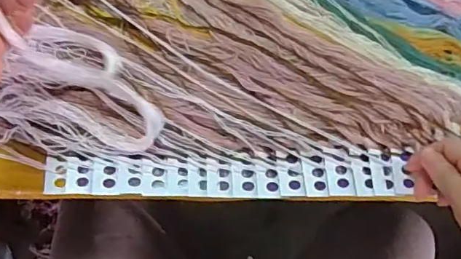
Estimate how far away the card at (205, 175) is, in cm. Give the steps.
Edges: (43, 177), (410, 177)
True span ≈ 35.5 cm
Span in pixels = 410 − 43 = 367 px
Focal length ≈ 490 px
Distance from the camera = focal length × true span ÷ span in pixels = 490 × 35.5 ÷ 367 = 47.4 cm
